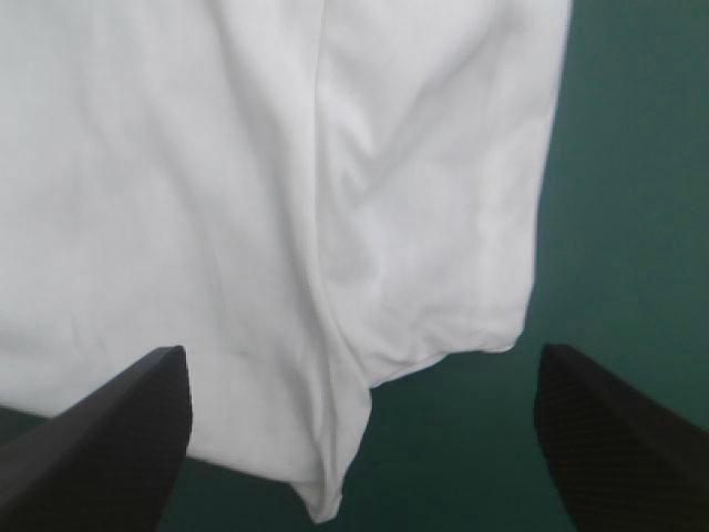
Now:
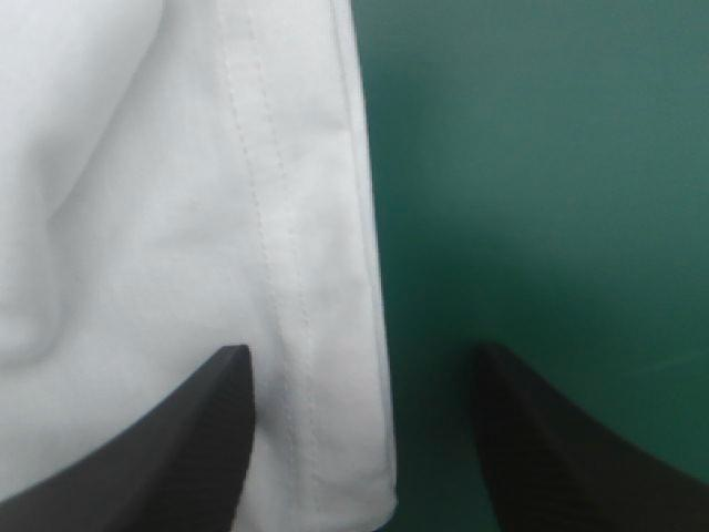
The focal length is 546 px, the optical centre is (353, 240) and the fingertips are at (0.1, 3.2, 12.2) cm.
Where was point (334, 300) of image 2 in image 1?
[514, 208]
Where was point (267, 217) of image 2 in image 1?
[489, 157]
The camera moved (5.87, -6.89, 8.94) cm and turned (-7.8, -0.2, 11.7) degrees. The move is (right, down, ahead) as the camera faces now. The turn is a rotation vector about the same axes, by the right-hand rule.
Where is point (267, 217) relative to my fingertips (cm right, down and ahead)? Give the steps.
In image 1: (489, 157)
Lens distortion: small
Corrected for the turn = (489, 157) rotated by (7.8, 0.2, -11.7) degrees = (468, 52)
Disparity in x = 468 - 267 = 201 px
Pixels from centre = 468 - 353 = 115 px
Depth = (focal length * move right - pixels from centre * move ahead) / disparity = (546 * 5.87 - 115 * 8.94) / 201 = (3205.02 - 1028.1) / 201 = 2176.92 / 201 = 10.8 cm
Right of the camera = (x - centre x) * depth / focal length = (267 - 353) * 10.8 / 546 = -1.7 cm
Down from the camera = (y - centre y) * depth / focal length = (217 - 240) * 10.8 / 546 = -0.5 cm
Offset = (right, down, depth) - fingertips = (-1.7, -0.5, 10.8) - (0.1, 3.2, 12.2) = (-1.8, -3.7, -1.4) cm
Is that point where the fingertips would close? no
